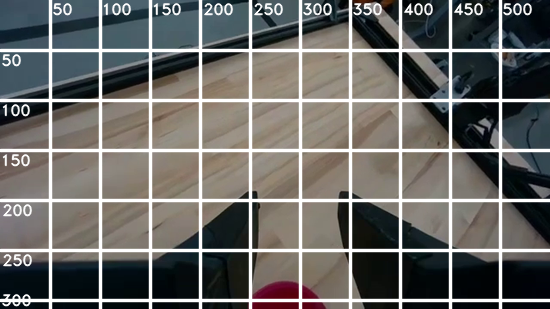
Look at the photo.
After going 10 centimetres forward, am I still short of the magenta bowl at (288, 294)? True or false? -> True.
